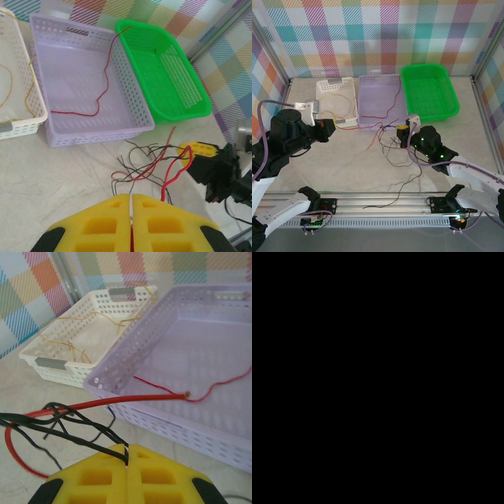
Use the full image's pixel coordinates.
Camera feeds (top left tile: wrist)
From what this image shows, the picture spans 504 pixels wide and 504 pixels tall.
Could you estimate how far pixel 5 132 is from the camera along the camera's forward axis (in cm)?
38.2

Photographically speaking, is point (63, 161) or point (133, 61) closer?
point (63, 161)

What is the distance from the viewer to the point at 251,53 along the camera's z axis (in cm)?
77.7

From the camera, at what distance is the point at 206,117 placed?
31.52 inches

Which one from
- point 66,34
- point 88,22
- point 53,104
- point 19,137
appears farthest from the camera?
point 88,22

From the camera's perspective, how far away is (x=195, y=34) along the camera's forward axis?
2.816 ft

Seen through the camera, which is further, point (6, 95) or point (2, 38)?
point (2, 38)

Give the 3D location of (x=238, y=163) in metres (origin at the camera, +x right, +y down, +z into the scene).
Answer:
(0.181, 0.060, 0.327)

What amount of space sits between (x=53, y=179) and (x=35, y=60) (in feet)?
0.86

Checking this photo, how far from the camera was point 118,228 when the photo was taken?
0.06m

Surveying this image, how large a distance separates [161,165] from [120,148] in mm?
132

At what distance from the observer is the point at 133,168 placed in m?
0.53

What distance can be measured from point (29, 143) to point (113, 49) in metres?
0.39

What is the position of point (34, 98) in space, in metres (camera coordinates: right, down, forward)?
(-0.191, -0.056, 0.429)

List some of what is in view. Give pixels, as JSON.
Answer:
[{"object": "thin red wire", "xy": [165, 185]}]

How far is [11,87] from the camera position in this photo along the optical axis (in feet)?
1.53

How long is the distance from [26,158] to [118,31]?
440mm

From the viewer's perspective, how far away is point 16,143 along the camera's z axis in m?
0.42
